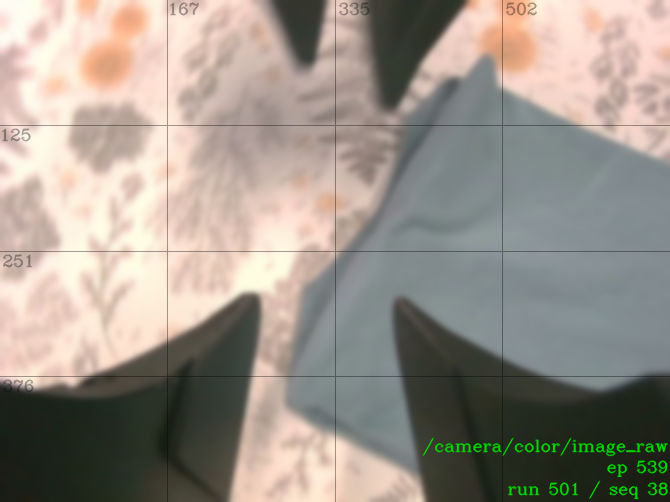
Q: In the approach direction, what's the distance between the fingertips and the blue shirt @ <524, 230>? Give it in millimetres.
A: 108 mm
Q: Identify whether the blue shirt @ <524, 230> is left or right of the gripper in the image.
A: Right
